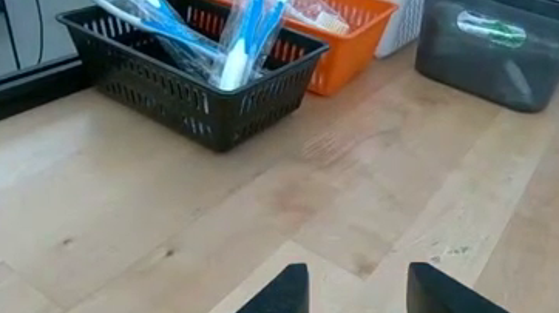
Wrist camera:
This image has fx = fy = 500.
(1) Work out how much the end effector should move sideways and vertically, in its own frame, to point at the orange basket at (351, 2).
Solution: right: 2.7 cm; up: 6.4 cm
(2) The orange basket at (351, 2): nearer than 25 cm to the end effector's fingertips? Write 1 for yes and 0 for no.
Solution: 0
